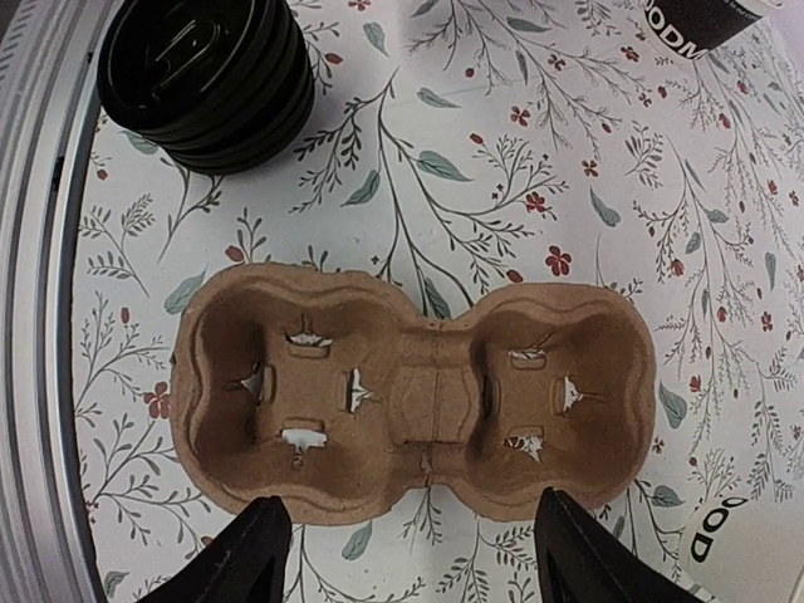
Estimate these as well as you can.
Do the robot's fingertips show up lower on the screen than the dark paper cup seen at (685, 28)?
Yep.

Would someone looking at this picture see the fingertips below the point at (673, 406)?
Yep.

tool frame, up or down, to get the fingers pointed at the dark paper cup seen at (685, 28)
Up.

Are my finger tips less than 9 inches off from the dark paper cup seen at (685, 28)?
Nope.

